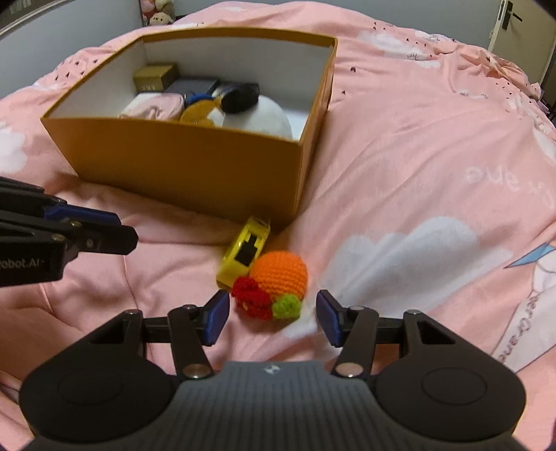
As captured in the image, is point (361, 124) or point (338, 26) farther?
point (338, 26)

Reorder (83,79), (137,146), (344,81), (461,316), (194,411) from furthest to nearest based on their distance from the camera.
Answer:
(344,81)
(83,79)
(137,146)
(461,316)
(194,411)

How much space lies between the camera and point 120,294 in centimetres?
20.3

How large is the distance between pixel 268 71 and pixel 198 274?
280mm

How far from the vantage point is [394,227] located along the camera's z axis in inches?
6.10

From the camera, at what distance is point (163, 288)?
20.7 cm

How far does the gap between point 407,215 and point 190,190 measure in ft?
0.589

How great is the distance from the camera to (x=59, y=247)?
7.7 centimetres

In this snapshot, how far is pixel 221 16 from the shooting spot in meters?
0.679

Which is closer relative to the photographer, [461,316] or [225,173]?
[461,316]

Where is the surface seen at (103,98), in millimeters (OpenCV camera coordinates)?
(-237, -189, 269)

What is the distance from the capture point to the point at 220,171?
0.629ft

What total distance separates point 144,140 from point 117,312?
148mm

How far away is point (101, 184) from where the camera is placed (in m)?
0.264

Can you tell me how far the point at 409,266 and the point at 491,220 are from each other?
6.3cm

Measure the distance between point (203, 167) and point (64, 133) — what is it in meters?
0.183

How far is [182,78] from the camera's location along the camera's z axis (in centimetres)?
33.3

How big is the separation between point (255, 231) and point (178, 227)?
0.087m

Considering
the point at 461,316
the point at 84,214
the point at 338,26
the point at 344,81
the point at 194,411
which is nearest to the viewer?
the point at 194,411

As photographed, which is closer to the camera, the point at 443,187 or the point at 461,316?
the point at 461,316

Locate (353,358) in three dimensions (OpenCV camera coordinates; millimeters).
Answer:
(22, 34, 62)

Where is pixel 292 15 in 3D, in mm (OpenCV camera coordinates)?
(44, -536, 470)

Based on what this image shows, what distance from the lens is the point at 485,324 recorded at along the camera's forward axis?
0.091 meters
